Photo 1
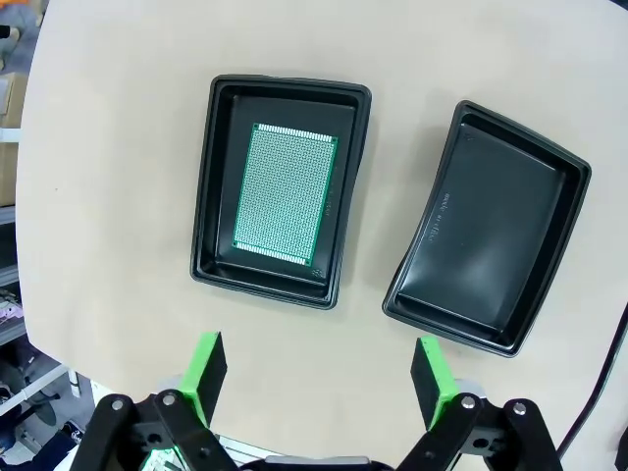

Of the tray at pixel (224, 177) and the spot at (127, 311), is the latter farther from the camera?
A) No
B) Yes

B

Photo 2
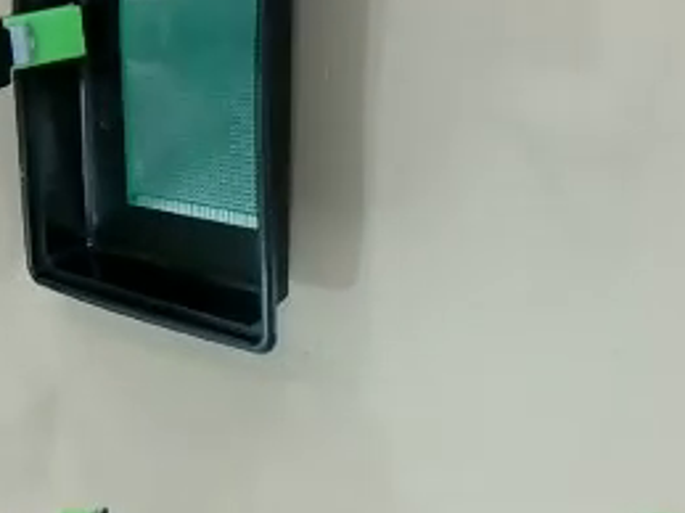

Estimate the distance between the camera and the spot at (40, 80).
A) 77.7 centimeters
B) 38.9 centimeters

B

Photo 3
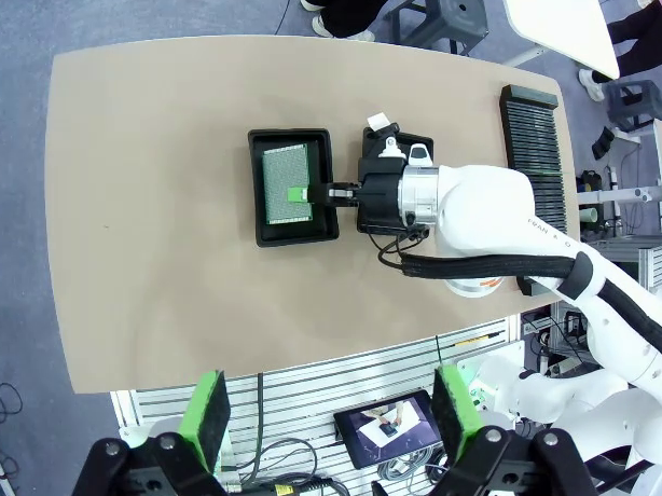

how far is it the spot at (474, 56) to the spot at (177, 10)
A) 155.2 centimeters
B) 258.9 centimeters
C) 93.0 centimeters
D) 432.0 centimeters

A

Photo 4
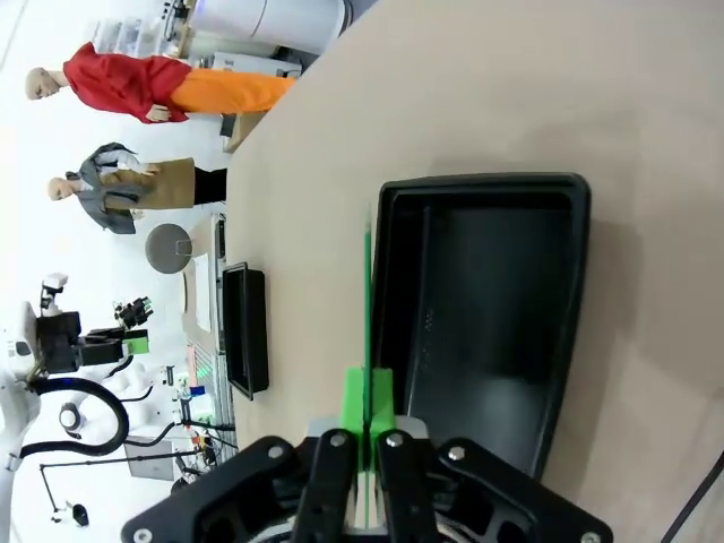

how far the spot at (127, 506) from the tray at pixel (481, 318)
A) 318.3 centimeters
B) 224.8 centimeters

A

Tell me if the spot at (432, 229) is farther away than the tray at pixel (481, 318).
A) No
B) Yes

B

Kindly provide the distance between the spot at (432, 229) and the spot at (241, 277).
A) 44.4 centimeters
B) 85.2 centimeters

A

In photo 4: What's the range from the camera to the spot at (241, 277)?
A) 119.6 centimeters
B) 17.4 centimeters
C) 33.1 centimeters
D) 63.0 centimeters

D

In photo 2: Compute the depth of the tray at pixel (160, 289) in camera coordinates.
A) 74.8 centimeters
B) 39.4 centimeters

B

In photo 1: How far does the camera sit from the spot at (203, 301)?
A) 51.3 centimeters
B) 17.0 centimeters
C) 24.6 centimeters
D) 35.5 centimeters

D

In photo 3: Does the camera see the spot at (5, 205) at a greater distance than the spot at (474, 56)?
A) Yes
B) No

B

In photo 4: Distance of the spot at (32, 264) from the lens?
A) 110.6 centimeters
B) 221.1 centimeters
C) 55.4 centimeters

B

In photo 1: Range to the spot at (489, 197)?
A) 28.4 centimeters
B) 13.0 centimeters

A

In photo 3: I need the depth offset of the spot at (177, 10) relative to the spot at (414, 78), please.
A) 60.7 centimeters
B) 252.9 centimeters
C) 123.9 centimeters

A

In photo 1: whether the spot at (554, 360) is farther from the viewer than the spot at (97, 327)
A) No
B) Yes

A

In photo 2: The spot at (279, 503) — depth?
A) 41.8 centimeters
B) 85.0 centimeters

A

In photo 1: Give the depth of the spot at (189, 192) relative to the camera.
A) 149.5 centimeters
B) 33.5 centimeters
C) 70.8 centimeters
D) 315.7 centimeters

B

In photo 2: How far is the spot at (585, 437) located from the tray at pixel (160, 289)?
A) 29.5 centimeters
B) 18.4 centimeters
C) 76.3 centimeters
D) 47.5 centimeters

B

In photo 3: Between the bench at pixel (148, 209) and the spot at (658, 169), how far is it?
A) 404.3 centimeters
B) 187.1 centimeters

A

